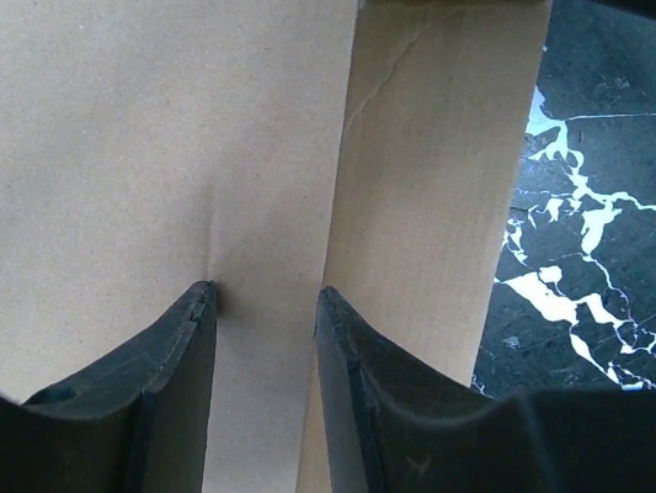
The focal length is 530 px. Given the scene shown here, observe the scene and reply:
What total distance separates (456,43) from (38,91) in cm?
12.7

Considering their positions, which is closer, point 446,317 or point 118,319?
point 118,319

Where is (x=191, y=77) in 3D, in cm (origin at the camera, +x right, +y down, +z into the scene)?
(-3.5, -4.3, 13.2)

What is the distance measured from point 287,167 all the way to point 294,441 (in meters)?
0.084

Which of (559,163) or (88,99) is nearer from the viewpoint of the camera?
(88,99)

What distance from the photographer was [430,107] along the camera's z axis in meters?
0.181

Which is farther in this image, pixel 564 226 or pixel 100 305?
pixel 564 226

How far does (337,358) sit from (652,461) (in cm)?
6.8

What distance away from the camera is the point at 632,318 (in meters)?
0.215

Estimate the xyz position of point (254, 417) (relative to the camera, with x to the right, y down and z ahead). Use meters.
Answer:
(-0.022, 0.051, 0.158)

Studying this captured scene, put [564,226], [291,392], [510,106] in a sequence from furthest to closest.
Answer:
[564,226] > [510,106] > [291,392]

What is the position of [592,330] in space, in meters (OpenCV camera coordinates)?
(0.101, 0.032, 0.216)

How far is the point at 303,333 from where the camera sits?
0.503 feet

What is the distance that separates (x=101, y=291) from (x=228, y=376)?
0.143 feet

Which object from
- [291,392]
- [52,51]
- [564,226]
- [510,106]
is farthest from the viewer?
[564,226]

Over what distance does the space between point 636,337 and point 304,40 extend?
0.173 m

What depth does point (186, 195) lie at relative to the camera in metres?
0.139

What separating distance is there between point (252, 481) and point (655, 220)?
169 millimetres

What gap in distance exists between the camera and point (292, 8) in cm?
13.1

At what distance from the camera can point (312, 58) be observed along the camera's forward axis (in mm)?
135

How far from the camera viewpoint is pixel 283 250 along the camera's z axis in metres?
0.146

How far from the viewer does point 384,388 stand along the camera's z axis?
0.079 metres

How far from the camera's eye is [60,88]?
12.9 cm
